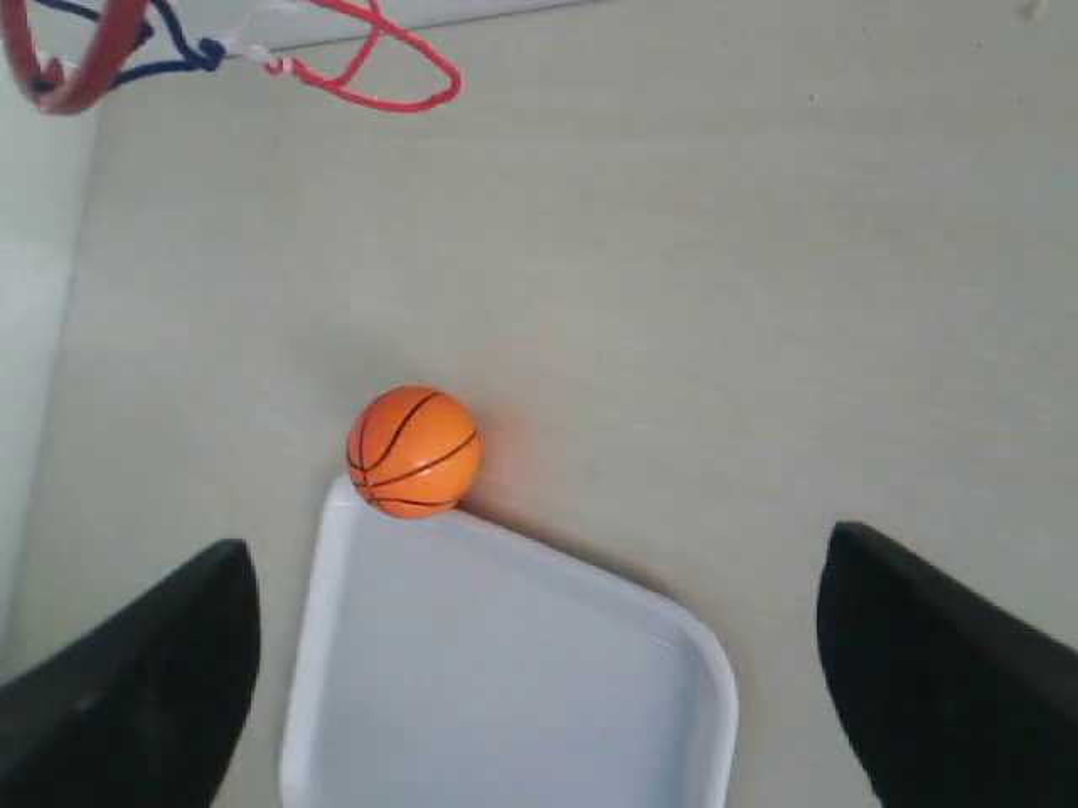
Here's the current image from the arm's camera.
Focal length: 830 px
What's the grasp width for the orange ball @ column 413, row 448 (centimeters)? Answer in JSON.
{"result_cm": 5.5}
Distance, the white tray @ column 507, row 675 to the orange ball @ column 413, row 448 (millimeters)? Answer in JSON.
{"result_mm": 107}
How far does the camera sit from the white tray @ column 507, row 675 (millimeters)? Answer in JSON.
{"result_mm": 350}
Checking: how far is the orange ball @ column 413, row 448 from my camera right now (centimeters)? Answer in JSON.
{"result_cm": 32.5}
